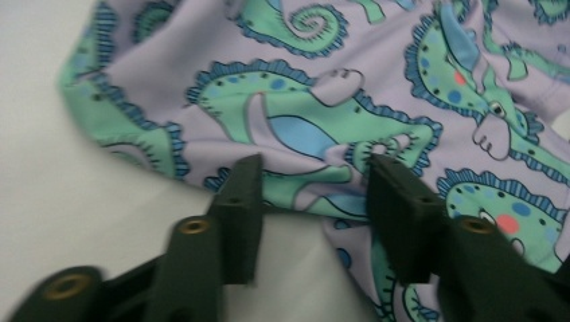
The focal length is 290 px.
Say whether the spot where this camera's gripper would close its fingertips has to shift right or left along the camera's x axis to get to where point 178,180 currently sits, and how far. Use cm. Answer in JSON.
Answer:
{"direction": "left", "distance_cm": 4.6}

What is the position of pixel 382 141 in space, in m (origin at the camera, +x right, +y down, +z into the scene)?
(0.039, -0.008, 0.116)

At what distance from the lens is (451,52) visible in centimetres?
15.7

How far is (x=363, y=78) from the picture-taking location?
0.433ft

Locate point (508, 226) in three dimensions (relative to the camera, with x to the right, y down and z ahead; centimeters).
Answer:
(7.8, 2.3, 10.1)

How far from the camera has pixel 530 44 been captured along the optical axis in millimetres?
176

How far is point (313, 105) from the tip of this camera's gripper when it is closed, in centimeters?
3.1

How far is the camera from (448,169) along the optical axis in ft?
0.368

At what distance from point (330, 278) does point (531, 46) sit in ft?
0.617

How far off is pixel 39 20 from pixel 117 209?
104mm

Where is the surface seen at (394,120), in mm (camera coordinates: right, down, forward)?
(47, -18, 125)

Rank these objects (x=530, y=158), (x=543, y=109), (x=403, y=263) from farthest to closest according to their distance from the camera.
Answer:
(x=543, y=109) > (x=530, y=158) > (x=403, y=263)

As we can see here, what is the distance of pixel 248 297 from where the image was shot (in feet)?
0.329

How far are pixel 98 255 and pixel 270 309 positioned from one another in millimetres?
62

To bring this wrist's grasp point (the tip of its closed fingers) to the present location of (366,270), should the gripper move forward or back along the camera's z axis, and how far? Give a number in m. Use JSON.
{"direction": "back", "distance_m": 0.023}

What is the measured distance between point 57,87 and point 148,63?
4.6 cm

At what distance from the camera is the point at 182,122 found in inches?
4.08

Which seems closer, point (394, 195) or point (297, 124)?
point (394, 195)

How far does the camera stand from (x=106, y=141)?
10.2 cm

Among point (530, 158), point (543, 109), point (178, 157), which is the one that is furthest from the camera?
point (543, 109)

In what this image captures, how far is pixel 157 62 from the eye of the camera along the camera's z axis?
0.110 meters

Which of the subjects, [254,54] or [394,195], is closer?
[394,195]

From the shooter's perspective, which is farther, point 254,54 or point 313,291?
point 254,54

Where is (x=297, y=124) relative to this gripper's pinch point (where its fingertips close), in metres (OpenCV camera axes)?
(-0.005, -0.022, 0.001)

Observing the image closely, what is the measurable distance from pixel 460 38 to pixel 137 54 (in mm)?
165

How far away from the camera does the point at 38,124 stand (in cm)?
11.5

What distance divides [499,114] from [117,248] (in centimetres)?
17.1
